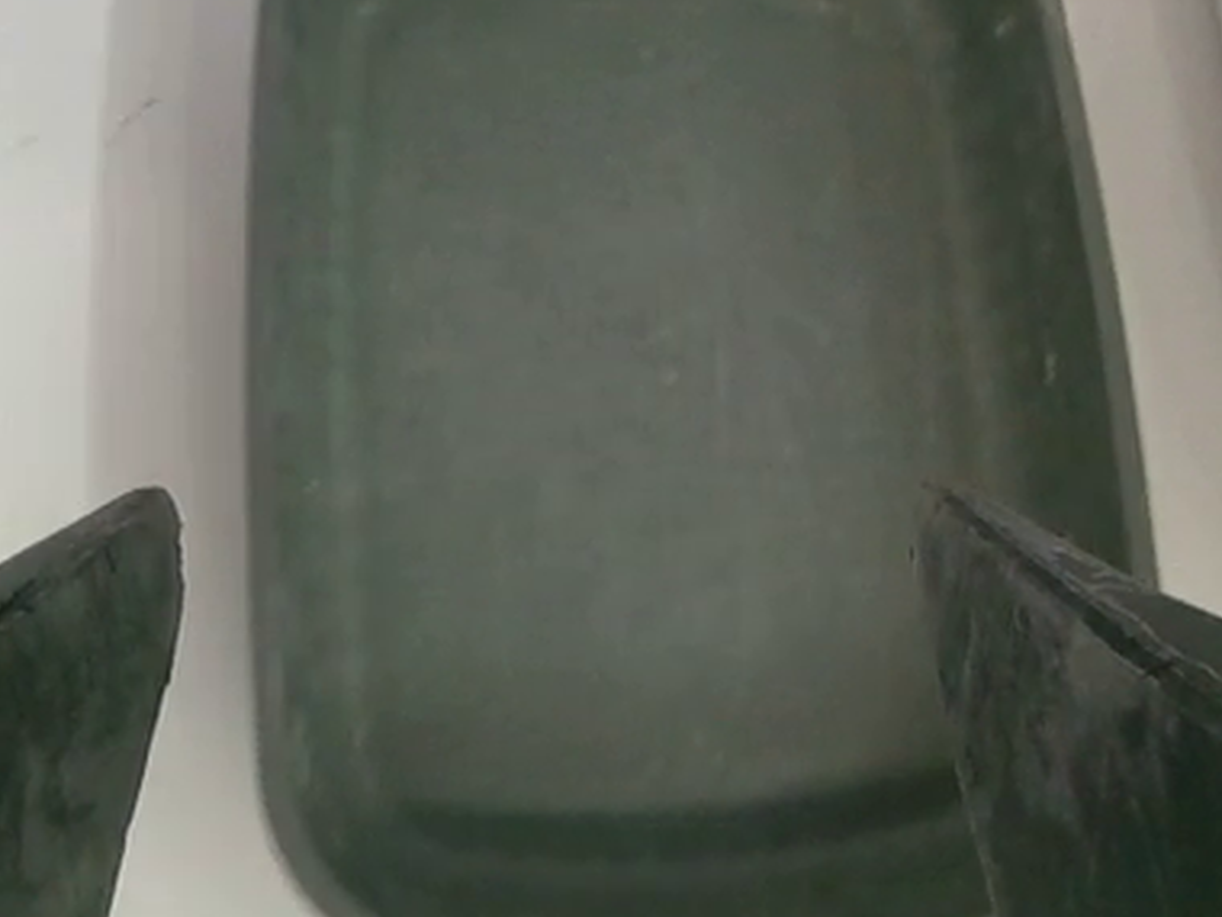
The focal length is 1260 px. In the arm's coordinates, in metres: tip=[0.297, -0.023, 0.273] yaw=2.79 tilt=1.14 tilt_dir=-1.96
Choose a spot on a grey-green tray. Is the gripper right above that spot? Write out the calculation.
Grey-green tray: pixel (676, 233)
Spot straight below the gripper: (490, 632)
Gap right in the image: about 0.063 m
Gap up in the image: about 0.135 m
Image right, in the arm's axes = (cos(yaw), sin(yaw)) = (cos(2.79), sin(2.79)) = (-0.939, 0.344)
Image up, in the arm's axes = (-sin(yaw), cos(yaw)) = (-0.344, -0.939)
Move = gap right * image right + gap up * image up = 0.063 * (-0.939, 0.344) + 0.135 * (-0.344, -0.939) = (-0.106, -0.105) m
Target = tip + move = (0.297, -0.023) + (-0.106, -0.105) = (0.191, -0.128) m
Distance to move = sqrt((-0.106)^2 + (-0.105)^2) = 0.149 m
Lined up (within 0.02 m)? 0.149 >= 0.02, so no
